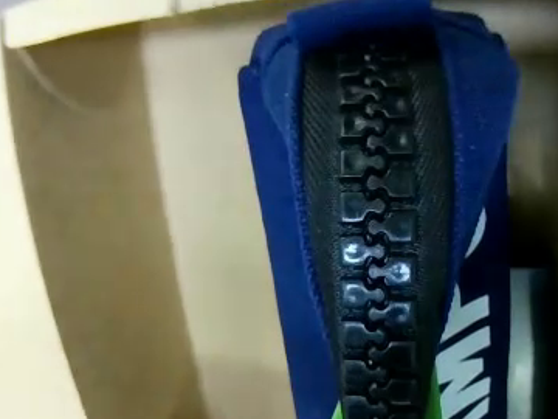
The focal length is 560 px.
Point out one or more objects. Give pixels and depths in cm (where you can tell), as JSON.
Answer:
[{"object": "navy blue pencil pouch", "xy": [272, 180]}, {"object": "open cardboard box", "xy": [99, 273], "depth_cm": 23.5}]

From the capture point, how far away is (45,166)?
0.203 m

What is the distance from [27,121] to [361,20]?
13.9 centimetres

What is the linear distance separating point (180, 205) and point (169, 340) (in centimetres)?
6.7

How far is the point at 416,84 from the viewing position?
0.313 ft

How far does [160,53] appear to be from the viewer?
248mm

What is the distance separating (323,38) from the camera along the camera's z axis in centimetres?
10.4

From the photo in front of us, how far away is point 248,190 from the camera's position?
0.816 ft

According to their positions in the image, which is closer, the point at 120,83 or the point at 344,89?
the point at 344,89

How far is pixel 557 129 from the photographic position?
0.631 feet

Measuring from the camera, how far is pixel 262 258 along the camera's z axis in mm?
256

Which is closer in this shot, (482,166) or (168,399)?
(482,166)

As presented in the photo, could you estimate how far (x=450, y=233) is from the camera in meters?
0.096

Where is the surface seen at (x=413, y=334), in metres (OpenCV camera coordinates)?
(0.023, 0.022, 0.095)

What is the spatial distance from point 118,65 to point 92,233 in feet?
0.239

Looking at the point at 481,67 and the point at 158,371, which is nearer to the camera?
the point at 481,67

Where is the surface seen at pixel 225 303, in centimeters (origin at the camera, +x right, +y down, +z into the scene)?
(-2.6, 4.5, 27.0)
